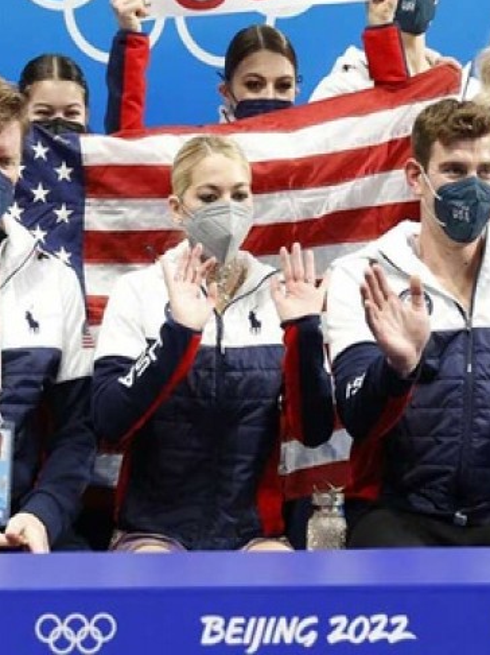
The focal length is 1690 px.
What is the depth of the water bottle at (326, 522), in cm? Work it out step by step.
Edge pixels: (328, 487), (326, 550)
Physical size ≈ 16.4 cm
Size in the image = √((328 − 326)² + (550 − 487)²) = 63 px
Distance = focal length × physical size / size in the image = 1690 × 16.4 / 63 = 439.9 cm
